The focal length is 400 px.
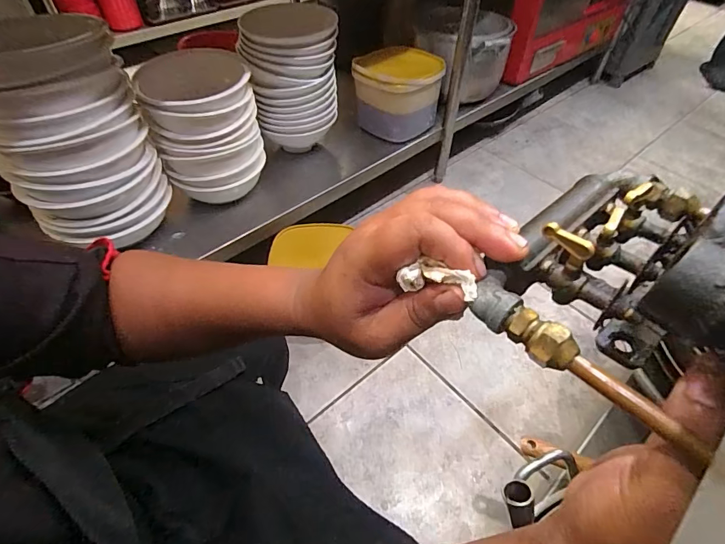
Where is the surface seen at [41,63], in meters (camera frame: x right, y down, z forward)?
(-0.456, -0.296, 0.576)

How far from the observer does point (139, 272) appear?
336 millimetres

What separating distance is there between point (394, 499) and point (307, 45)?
93.7 centimetres

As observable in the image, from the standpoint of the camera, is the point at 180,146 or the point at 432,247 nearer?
the point at 432,247

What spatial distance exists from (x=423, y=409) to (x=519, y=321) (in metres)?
0.729

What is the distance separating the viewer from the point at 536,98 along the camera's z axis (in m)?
1.478

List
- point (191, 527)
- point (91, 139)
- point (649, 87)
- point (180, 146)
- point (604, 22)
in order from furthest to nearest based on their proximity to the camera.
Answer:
1. point (649, 87)
2. point (604, 22)
3. point (180, 146)
4. point (91, 139)
5. point (191, 527)

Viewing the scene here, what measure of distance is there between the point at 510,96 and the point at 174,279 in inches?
55.48

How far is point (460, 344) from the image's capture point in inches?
37.82

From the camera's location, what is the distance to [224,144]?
0.843 meters

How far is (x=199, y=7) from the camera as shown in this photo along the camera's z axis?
192.5 centimetres

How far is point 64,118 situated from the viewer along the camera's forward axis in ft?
2.068

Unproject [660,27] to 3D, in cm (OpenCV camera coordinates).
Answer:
(135.6, -111.4, 184.1)

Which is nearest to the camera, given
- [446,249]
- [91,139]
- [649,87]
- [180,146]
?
[446,249]

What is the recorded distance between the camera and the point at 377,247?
0.696 feet

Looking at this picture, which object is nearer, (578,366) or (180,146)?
(578,366)

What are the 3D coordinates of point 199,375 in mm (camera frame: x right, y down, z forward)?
(-220, 140, 546)

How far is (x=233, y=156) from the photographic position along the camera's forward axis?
864mm

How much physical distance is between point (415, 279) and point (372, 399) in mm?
710

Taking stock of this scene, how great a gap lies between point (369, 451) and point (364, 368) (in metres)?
0.177

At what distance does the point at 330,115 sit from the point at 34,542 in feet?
3.306

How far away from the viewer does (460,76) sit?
118.6 centimetres

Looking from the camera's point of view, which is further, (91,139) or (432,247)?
(91,139)
